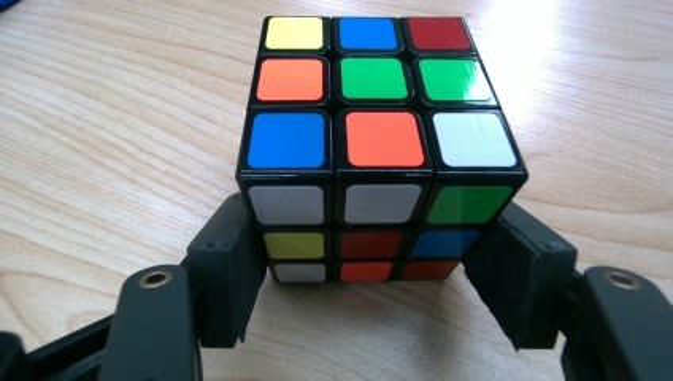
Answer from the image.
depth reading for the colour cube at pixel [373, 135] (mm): 63
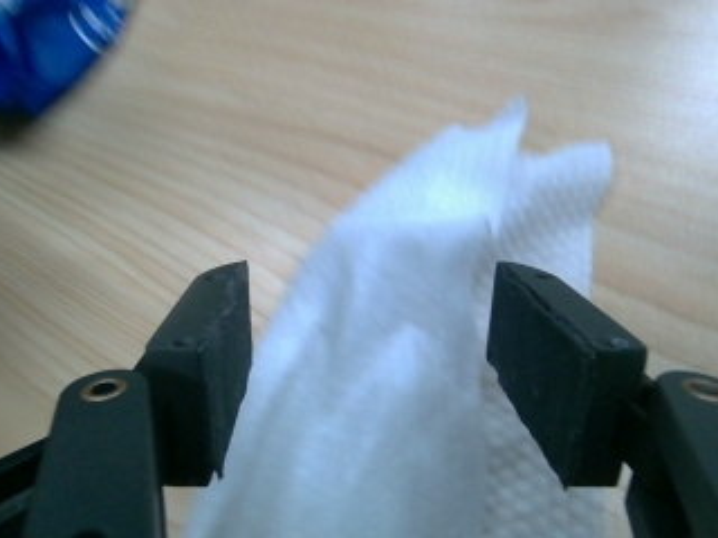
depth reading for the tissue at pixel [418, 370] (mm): 125
